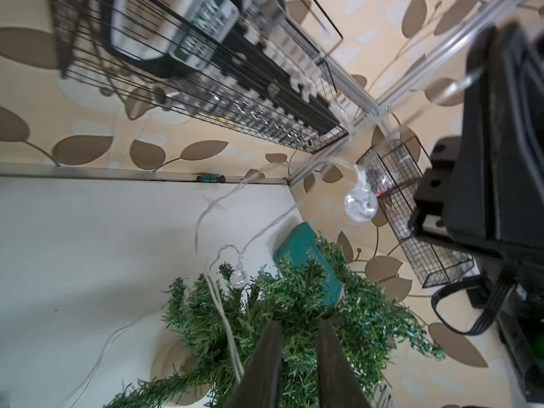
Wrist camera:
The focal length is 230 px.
How far past the fingertips, in the pointing direction, is the small green bristly tree at [367, 319]? [cm] Just the number. Answer: 7.2
Gripper pointing at the small green bristly tree at [367, 319] with under 5cm of offset from its axis? Answer: nope
